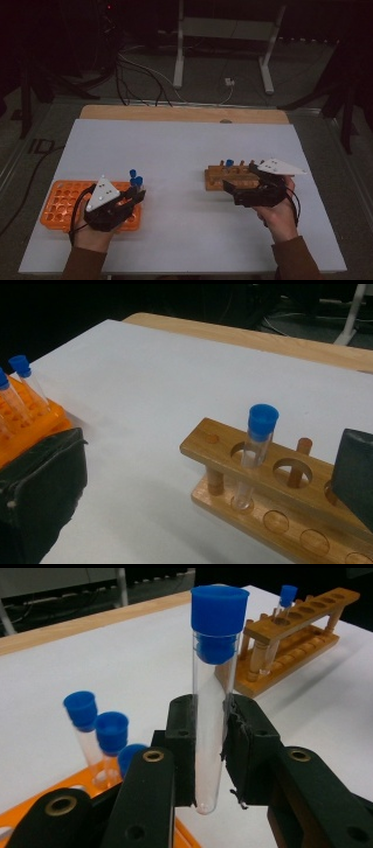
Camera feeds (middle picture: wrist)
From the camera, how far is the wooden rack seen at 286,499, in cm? 15.0
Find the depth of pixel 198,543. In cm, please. 21.7
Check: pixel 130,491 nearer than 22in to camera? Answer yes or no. Yes.
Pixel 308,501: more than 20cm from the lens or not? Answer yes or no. No.
